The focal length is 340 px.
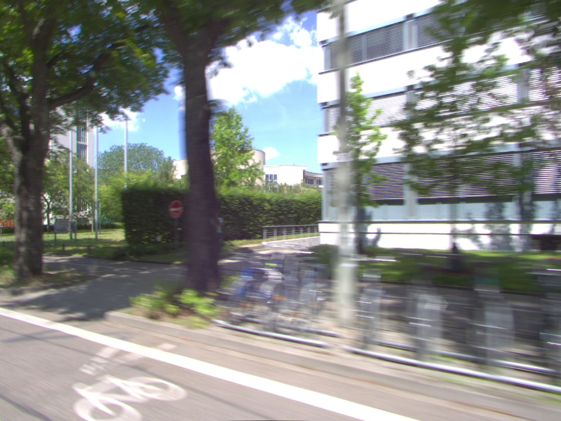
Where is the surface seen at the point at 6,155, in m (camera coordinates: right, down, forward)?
(-15.48, -3.00, 18.80)

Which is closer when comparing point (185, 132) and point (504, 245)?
point (185, 132)

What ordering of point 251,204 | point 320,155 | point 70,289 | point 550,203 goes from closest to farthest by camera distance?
point 70,289, point 550,203, point 320,155, point 251,204

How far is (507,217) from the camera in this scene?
14043 mm

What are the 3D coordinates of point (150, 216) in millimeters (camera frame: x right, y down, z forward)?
(-5699, 254, 14793)

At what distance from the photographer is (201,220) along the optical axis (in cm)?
564

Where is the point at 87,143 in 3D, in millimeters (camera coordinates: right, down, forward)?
(-34767, -11562, 60666)

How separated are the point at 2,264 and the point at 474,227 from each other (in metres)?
16.8

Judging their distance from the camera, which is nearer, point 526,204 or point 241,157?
point 526,204

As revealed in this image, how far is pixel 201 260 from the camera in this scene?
18.5 feet

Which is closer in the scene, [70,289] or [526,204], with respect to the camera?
[70,289]

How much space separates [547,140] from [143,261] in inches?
546

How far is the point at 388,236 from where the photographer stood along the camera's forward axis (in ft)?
53.0

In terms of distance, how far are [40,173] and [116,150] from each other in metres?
53.5

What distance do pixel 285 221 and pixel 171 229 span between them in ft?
35.2

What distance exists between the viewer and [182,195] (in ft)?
52.8

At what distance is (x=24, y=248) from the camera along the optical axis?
8482 millimetres

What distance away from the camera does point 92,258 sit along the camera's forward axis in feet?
45.1

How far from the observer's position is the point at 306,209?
27663 mm

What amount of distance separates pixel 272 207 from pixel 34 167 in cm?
1541

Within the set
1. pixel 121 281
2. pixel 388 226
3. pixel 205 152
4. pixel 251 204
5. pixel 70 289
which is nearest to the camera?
pixel 205 152

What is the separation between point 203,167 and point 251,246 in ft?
44.7

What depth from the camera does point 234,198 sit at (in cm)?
1938
